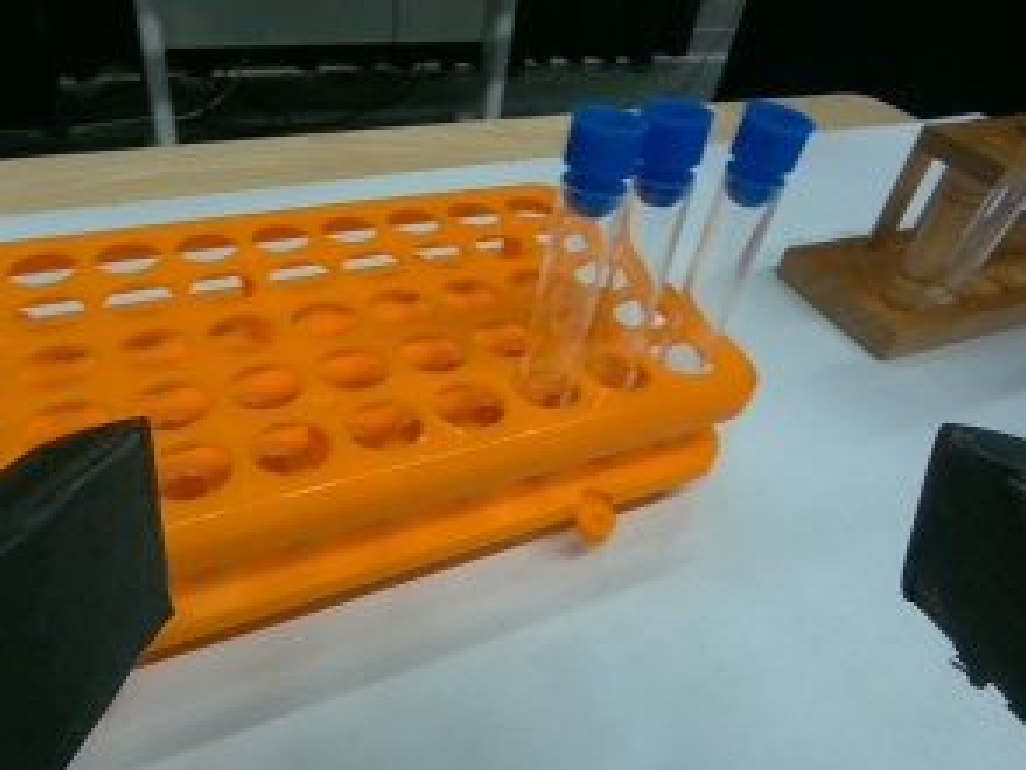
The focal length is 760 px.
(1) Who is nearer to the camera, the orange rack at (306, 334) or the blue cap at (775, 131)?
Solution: The blue cap.
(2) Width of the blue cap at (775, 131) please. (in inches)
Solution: 0.5 in.
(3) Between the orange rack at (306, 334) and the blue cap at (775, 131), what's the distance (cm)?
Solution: 12.3 cm.
